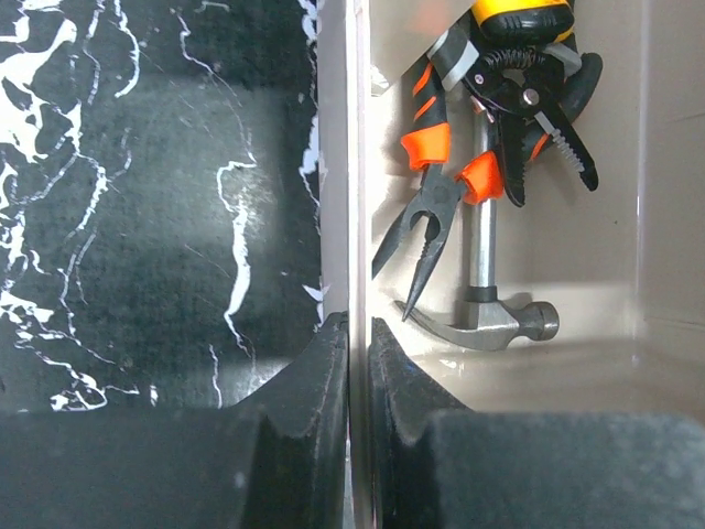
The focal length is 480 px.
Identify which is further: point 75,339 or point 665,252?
point 665,252

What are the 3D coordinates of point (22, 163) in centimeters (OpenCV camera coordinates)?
(-13.2, -4.0, 19.3)

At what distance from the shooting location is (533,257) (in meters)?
0.24

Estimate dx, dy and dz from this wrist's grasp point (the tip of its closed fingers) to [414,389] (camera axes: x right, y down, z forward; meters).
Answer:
(0.010, 0.004, -0.062)

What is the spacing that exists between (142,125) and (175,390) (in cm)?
11.6

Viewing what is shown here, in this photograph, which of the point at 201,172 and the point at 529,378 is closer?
the point at 201,172

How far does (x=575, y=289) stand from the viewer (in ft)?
0.82

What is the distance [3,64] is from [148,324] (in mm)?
117

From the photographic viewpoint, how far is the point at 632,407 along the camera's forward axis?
25.1 centimetres

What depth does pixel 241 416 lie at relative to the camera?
0.110ft

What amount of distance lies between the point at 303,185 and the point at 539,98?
0.376 ft

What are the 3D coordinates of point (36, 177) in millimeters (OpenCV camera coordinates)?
(-128, -35, 195)

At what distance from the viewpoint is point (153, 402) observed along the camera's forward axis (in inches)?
8.26

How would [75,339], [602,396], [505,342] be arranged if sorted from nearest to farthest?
[75,339] → [505,342] → [602,396]

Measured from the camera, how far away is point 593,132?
9.80 inches

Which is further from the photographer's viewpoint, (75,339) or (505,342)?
(505,342)

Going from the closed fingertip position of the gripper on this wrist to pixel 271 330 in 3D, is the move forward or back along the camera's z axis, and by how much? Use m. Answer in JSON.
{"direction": "forward", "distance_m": 0.073}

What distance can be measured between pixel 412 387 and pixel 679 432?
0.06 metres

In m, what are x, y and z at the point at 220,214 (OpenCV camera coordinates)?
(-0.058, -0.022, 0.214)

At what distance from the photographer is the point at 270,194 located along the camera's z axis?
0.720 ft

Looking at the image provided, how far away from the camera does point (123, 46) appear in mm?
201

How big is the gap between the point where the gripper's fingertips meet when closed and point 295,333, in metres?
0.08

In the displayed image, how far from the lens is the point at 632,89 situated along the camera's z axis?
0.25 meters

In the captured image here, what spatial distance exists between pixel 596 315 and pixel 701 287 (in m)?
0.05

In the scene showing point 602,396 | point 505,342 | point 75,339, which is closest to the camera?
point 75,339

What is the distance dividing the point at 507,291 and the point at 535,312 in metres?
0.02

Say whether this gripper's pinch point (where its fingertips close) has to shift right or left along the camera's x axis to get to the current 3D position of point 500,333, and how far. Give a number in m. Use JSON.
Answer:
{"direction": "right", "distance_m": 0.072}
